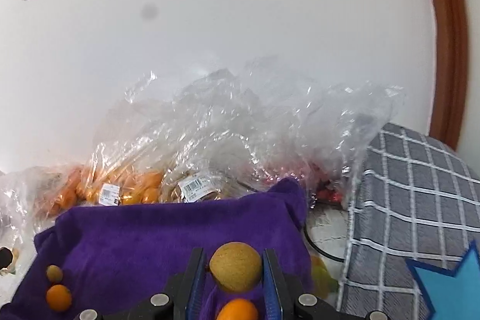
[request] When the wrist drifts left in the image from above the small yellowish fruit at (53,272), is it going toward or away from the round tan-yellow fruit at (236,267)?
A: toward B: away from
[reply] B: away from
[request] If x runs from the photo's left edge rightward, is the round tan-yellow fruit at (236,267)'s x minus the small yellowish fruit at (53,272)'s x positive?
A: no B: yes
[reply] B: yes
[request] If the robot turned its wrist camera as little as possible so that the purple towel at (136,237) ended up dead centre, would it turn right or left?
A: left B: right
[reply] A: left
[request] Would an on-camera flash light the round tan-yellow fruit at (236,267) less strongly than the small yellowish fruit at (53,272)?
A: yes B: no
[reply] B: no
